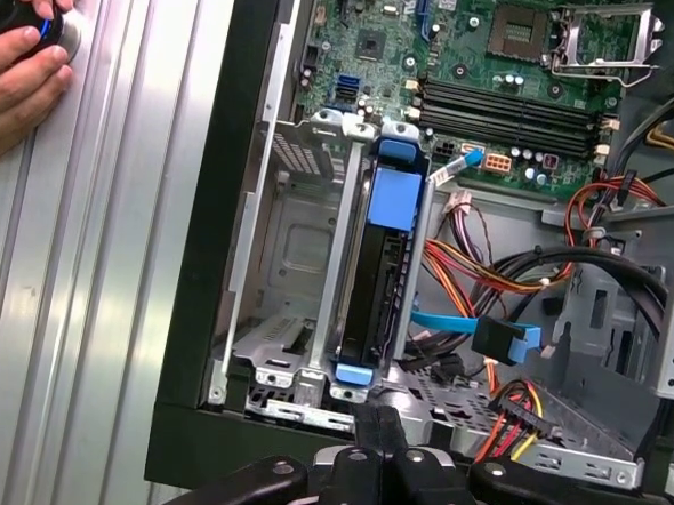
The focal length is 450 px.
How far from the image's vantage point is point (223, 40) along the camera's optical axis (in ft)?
1.22

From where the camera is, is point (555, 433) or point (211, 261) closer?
point (211, 261)

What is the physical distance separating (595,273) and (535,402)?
0.14m

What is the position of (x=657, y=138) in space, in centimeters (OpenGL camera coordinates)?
(22.6, 8.0, -31.0)

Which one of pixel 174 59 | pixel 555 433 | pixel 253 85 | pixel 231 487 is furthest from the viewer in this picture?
pixel 174 59

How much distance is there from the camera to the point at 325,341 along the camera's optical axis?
0.705ft

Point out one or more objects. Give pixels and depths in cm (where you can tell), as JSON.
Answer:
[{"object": "loose blue data cable", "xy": [483, 337]}, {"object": "disk", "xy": [376, 280], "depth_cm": 21.4}]

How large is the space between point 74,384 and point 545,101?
446mm

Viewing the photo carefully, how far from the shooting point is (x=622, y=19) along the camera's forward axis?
34.1 centimetres

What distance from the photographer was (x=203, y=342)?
0.644ft

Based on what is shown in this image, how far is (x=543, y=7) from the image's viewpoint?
0.34 meters

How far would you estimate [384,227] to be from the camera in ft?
0.70

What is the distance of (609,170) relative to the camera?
1.127 ft

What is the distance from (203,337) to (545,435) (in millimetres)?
152

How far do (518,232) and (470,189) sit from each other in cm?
5.2

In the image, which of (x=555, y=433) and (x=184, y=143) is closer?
(x=555, y=433)

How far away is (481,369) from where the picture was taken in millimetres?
333

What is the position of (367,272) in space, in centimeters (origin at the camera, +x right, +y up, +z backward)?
(1.4, -0.9, -21.4)
